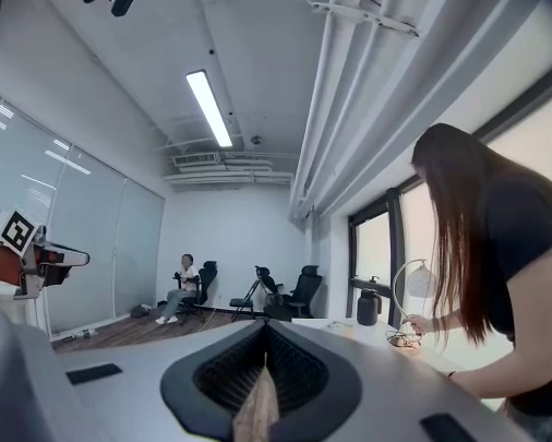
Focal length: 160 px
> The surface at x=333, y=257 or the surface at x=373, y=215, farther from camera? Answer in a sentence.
It would be the surface at x=333, y=257.
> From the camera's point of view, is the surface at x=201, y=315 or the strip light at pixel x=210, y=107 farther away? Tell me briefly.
The surface at x=201, y=315.
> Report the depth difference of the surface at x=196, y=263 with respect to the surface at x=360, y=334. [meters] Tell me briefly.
2.36 m farther.
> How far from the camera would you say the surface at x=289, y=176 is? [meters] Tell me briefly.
Roughly 3.04 m.
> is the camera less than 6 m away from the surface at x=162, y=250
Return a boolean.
True
